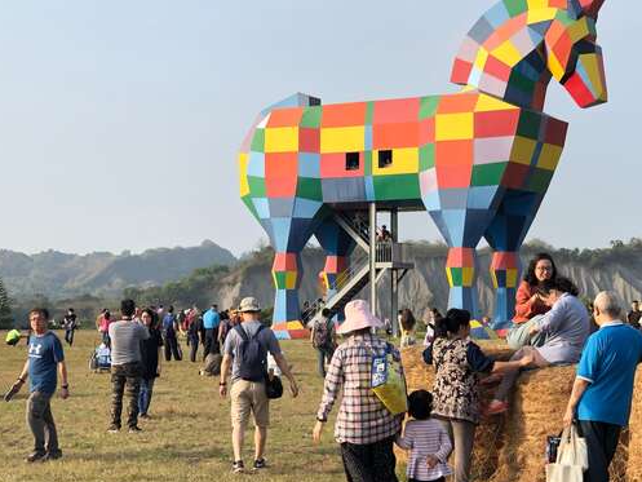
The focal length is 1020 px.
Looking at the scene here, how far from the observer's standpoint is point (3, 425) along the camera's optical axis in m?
14.9

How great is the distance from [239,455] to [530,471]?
3.12 metres

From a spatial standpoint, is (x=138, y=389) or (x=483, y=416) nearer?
(x=483, y=416)

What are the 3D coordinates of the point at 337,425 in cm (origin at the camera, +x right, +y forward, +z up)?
(13, 777, -140)

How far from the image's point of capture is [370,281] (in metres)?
35.8

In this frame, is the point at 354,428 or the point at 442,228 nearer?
the point at 354,428

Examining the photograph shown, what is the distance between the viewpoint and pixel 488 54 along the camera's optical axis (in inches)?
1234

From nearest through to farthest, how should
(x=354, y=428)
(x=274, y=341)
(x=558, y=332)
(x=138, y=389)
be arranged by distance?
(x=354, y=428) → (x=558, y=332) → (x=274, y=341) → (x=138, y=389)

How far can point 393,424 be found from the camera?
25.5ft

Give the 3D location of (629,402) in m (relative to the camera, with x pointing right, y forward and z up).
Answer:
(2.40, 7.91, -1.25)

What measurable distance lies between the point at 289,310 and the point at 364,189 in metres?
5.33

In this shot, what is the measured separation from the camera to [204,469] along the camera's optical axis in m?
10.9

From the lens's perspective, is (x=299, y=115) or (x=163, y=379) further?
(x=299, y=115)

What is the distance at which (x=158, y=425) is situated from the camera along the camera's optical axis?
1465 cm

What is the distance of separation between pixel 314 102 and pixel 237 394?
26205 mm

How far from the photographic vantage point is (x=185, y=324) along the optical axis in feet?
136

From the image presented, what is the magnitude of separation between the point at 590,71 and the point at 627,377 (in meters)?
23.1

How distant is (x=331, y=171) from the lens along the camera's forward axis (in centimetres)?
3406

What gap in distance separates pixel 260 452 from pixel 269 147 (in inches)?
960

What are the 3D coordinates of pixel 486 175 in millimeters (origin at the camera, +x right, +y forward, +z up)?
(5125, 31571, 2042)

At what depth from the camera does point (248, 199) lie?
1414 inches

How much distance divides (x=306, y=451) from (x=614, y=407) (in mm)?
5159

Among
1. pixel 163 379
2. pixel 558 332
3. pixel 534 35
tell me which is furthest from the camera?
pixel 534 35
